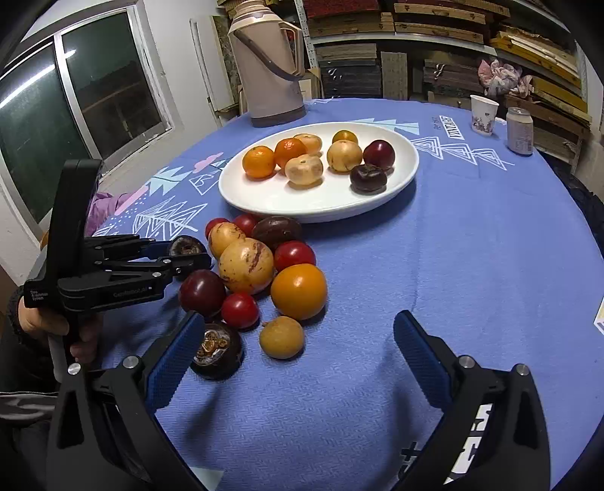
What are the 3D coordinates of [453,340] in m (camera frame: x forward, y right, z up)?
(0.125, 0.107, -0.063)

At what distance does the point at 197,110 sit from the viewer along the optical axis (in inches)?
50.85

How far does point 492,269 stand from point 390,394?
14.0 cm

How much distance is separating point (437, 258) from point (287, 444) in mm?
181

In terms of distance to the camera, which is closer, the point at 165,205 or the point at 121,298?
the point at 121,298

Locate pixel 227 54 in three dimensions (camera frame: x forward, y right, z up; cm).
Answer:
(124.4, -53.5, 147.4)

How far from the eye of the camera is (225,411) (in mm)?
120

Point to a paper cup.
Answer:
(483, 113)

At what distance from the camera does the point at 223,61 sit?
1.255m

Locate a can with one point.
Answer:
(520, 130)

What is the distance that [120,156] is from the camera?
101.1cm

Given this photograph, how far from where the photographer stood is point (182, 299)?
15.7 cm

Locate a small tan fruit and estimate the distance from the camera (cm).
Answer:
(281, 337), 13.6 cm

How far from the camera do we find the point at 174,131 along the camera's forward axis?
4.031 ft

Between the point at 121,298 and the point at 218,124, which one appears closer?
the point at 121,298

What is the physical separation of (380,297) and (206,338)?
0.421ft

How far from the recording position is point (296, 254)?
0.175 metres

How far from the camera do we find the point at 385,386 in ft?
0.384

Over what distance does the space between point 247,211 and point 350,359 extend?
0.159 m

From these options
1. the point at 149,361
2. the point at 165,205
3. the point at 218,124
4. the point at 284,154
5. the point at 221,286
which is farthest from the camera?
the point at 218,124
